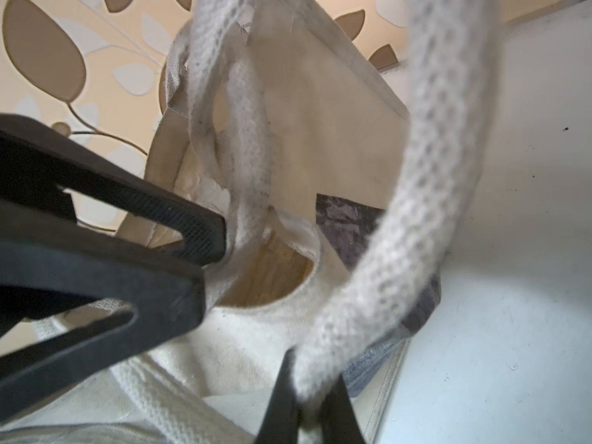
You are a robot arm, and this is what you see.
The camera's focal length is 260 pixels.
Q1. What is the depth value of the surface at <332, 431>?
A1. approximately 6.1 cm

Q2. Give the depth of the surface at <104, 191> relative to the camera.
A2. approximately 11.0 cm

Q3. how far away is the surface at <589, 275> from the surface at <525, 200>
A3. approximately 7.9 cm

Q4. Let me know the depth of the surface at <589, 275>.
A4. approximately 18.7 cm

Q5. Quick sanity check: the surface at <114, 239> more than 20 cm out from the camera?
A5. no

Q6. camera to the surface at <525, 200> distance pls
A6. approximately 23.9 cm

